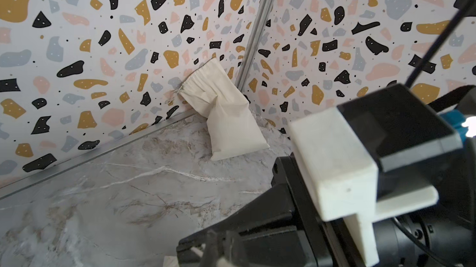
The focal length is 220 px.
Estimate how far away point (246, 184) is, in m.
0.58
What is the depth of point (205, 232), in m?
0.14
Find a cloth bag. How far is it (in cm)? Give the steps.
Location: (208, 89)
Edges: (198, 68), (241, 154)
Size in the image = sqrt((241 - 198)^2 + (154 - 68)^2) = 96 px
True size ≈ 27.3 cm
Depth = focal length * true size / size in the image = 220 * 27.3 / 96 = 62.6 cm
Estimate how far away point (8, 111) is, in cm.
37.3
